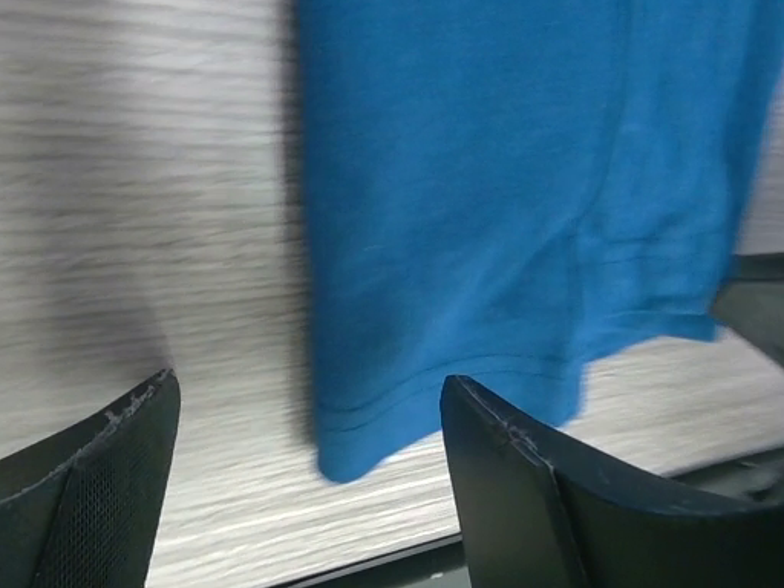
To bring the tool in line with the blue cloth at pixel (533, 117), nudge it right.
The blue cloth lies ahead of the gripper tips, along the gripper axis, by 0.05 metres.
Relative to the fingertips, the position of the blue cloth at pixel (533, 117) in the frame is higher.
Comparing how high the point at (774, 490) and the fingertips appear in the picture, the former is lower.
